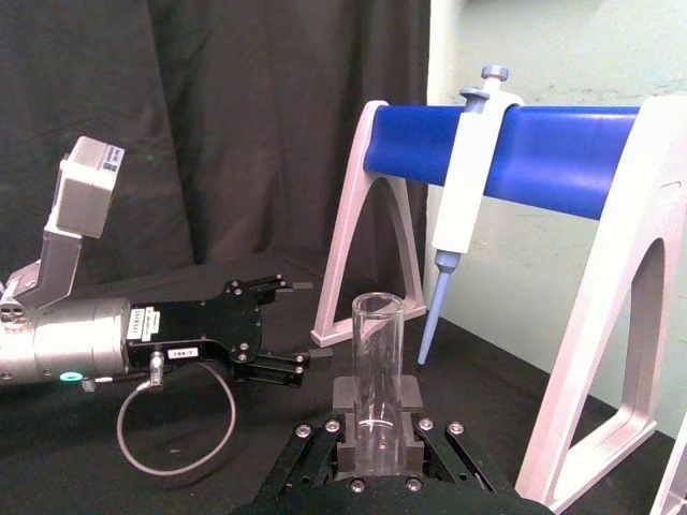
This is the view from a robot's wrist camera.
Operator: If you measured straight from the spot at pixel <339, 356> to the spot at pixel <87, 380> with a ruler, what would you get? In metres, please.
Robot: roughly 0.260m
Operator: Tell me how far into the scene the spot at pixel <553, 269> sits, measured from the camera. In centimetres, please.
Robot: Roughly 73.7cm from the viewpoint.
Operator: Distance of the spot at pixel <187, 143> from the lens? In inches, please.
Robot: Looks like 27.0in.
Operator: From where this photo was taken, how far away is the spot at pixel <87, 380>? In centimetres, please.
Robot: The spot at pixel <87, 380> sits about 30.9cm away.
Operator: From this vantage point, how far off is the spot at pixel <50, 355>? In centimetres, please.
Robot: Looks like 27.7cm.
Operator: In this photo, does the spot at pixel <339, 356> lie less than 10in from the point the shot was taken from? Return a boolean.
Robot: False
